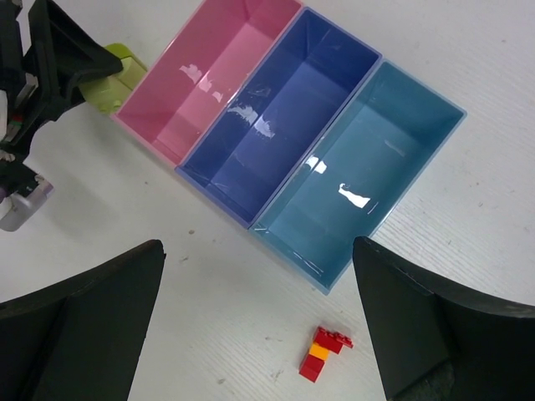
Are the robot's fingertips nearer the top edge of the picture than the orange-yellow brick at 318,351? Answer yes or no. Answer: Yes
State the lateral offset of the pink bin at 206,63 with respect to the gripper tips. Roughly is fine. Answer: 6 centimeters left
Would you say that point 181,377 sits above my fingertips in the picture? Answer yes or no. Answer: No
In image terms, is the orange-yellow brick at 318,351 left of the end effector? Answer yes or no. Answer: No
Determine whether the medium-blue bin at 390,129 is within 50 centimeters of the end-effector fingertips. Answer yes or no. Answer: Yes
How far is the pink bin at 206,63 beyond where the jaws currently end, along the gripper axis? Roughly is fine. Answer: Approximately 23 centimeters
